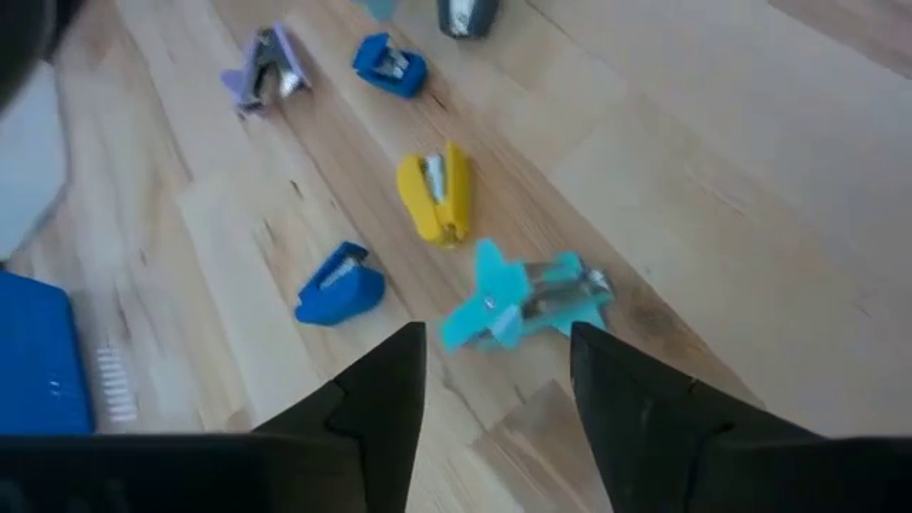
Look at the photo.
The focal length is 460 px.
<question>Would a gripper nudging the silver stapler remover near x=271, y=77 straight to the image's vertical midline push it left or right?</question>
<answer>right</answer>
<question>If the silver stapler remover were put where the yellow stapler is and the yellow stapler where the silver stapler remover is, would the yellow stapler be moving away from the camera?</question>
<answer>yes</answer>
<question>If this image were projected onto a thin screen and watched from behind the screen, would the silver stapler remover appear to the right or left of the yellow stapler?</question>
<answer>right</answer>
<question>Suppose the yellow stapler and the silver stapler remover were aligned directly in front of the lens, one behind the other. Which would be hidden, the yellow stapler or the silver stapler remover?</question>
<answer>the silver stapler remover</answer>
